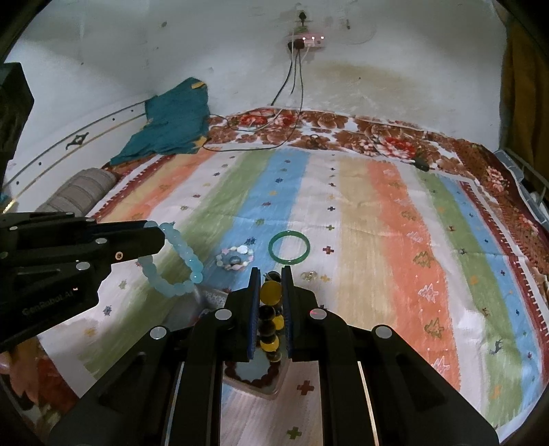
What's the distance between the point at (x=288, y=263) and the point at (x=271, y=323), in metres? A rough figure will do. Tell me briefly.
Taking depth into account, the point at (x=288, y=263) and the point at (x=271, y=323) are 0.23 metres apart.

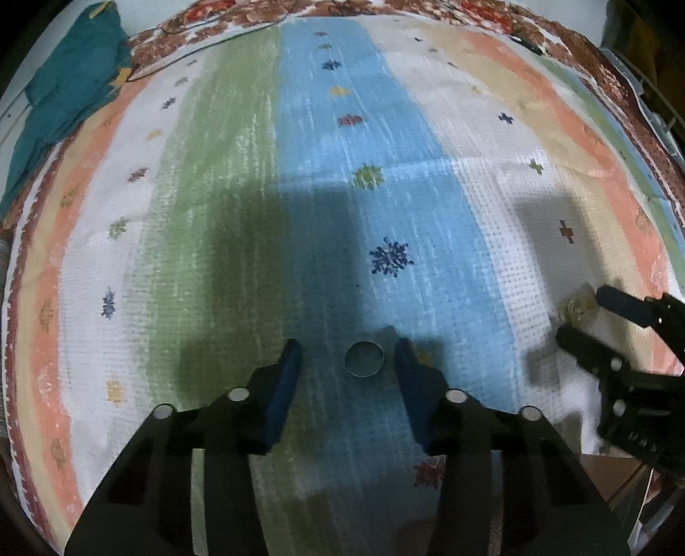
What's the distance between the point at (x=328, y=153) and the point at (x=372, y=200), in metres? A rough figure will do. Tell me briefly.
Taking depth into account, the point at (x=328, y=153) and the point at (x=372, y=200) are 0.05 metres apart.

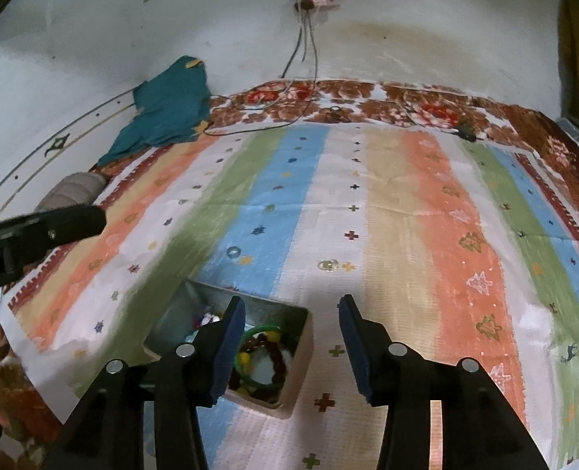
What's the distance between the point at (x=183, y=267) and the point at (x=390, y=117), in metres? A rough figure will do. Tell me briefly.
Taking depth into account, the point at (x=183, y=267) and the point at (x=390, y=117) are 0.72 metres apart.

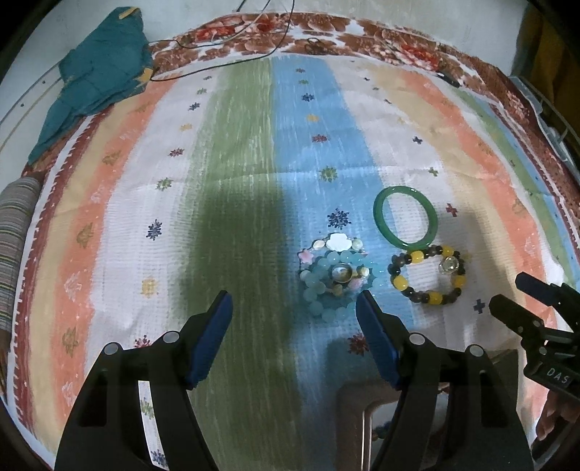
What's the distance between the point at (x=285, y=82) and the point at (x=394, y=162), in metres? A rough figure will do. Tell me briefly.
Taking depth into account, the point at (x=285, y=82) and the point at (x=394, y=162) are 0.25 metres apart.

